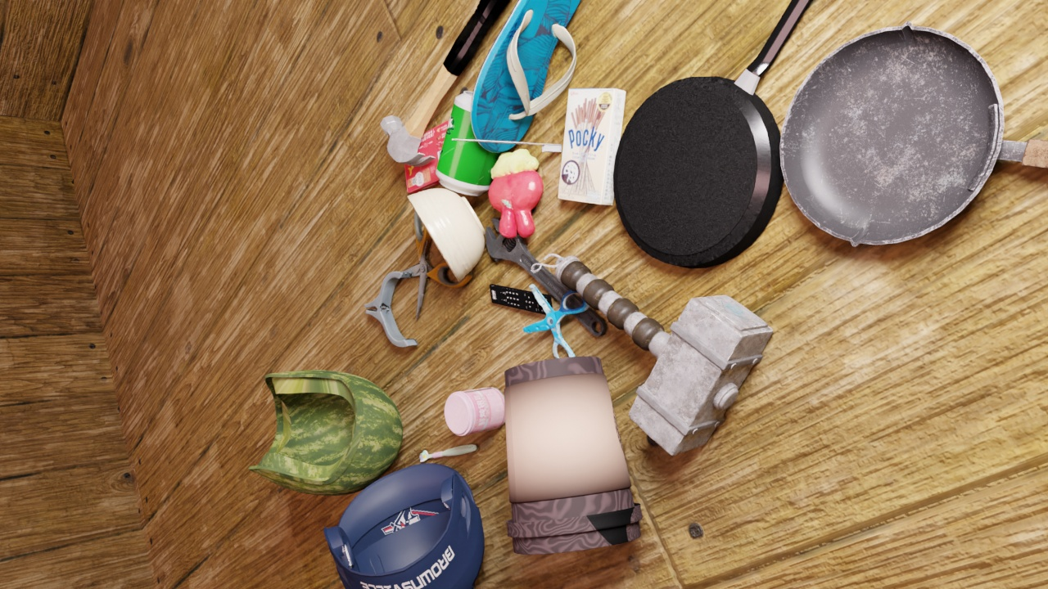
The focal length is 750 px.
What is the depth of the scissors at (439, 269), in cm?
127.8
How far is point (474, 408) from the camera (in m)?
1.119
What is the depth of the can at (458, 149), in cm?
112.8
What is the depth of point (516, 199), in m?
1.069
